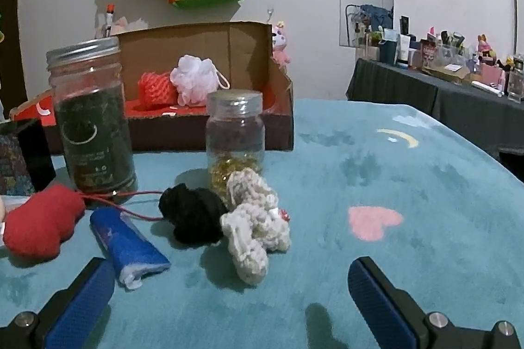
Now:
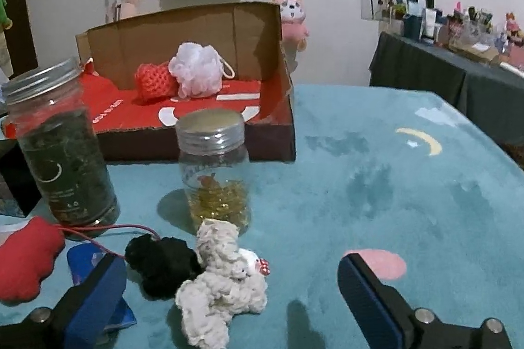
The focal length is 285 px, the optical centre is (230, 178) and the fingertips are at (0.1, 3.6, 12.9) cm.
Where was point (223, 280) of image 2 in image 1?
[259, 209]
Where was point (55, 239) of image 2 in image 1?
[77, 203]
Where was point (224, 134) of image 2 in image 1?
[246, 102]
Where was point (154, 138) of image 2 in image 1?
[169, 125]
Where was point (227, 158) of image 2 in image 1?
[247, 124]
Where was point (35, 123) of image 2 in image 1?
[75, 88]
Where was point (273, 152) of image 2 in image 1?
[274, 140]
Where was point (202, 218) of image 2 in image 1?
[223, 180]
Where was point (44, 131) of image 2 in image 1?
[84, 94]
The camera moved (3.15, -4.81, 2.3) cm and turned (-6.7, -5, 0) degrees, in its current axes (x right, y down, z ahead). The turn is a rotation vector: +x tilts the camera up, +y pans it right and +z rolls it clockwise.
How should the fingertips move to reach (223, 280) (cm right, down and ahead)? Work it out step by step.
In image 1: (259, 209)
Lens distortion: small
Without the rotation = (259, 209) rotated by (6.7, 5, 0) degrees = (284, 176)
Parallax in y = 176 - 280 = -104 px
Pixels from centre = 176 - 178 = -2 px
Depth = (focal length · move down - pixels from centre · move ahead) / parallax = (285 · (-4.81) - (-2) · 2.3) / (-104) = (-1370.85 - (-4.6)) / (-104) = -1366.25 / (-104) = 13.1 cm
Right of the camera ≈ -0.4 cm
Down from the camera ≈ 5.0 cm
Offset = (right, down, depth) - fingertips = (-0.4, 5.0, 13.1) - (0.1, 3.6, 12.9) = (-0.5, 1.4, 0.2) cm
Would the fingertips close on that exact spot? maybe
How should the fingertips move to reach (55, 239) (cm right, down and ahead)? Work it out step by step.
In image 1: (77, 203)
Lens distortion: too large to triangulate
Estimated depth ≈ 17.5 cm
Right of the camera ≈ -12.7 cm
Down from the camera ≈ 4.4 cm
Offset = (right, down, depth) - fingertips = (-12.7, 4.4, 17.5) - (0.1, 3.6, 12.9) = (-12.8, 0.8, 4.6) cm
Would the fingertips close on that exact spot? no
